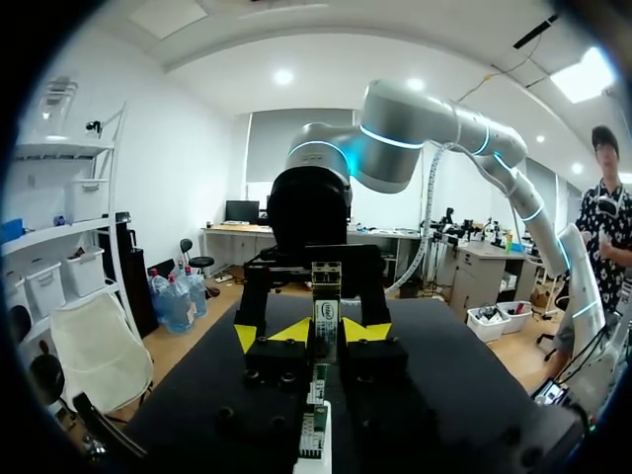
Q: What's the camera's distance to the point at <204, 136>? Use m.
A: 2.236 m, roughly.
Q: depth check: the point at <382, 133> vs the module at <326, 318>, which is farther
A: The point at <382, 133> is further.
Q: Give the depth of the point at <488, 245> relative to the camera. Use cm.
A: 200.4 cm from the camera.
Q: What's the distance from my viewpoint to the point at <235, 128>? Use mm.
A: It's about 2937 mm away.
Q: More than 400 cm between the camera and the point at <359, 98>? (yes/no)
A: No
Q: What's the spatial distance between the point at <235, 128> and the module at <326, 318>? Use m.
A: It's about 3.777 m.
